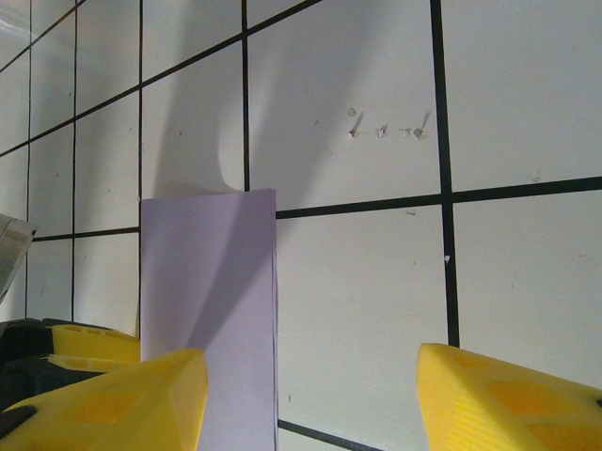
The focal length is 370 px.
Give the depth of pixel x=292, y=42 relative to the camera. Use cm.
18.1 cm

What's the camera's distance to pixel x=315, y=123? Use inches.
6.7 in

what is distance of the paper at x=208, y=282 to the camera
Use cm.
21.0 cm

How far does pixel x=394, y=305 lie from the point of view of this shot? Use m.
0.146 m

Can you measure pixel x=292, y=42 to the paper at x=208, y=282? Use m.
0.134 m

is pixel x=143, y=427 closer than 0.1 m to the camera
yes

